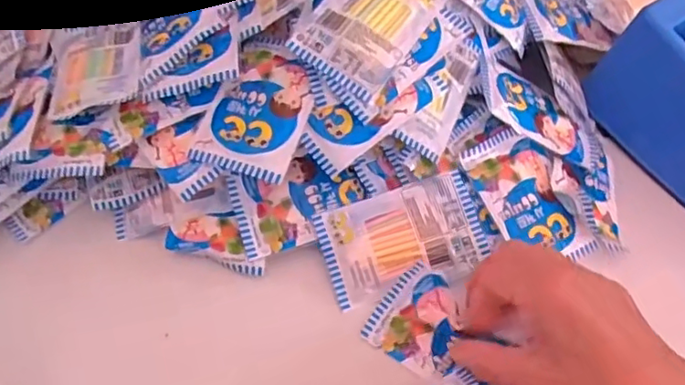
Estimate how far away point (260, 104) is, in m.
0.37
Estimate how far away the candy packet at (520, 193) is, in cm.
40.2
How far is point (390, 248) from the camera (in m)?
0.38
